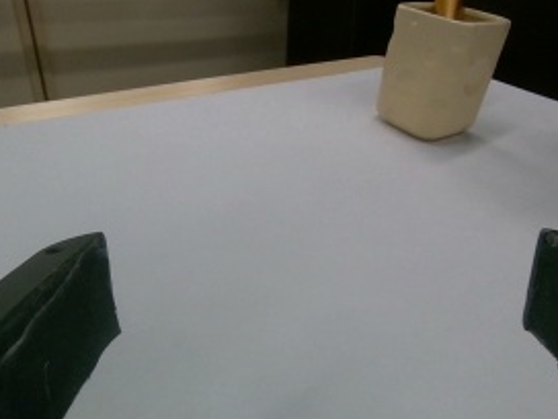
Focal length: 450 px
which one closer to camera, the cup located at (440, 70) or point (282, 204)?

Point (282, 204)

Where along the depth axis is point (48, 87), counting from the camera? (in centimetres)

136.7 centimeters

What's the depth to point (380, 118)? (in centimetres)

46.3 centimeters

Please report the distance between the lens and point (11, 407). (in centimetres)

5.9 centimeters

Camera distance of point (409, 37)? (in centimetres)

39.6 centimeters

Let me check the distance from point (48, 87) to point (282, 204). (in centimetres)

132.9 centimeters

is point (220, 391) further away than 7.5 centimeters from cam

Yes

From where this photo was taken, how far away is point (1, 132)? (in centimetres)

35.5 centimeters

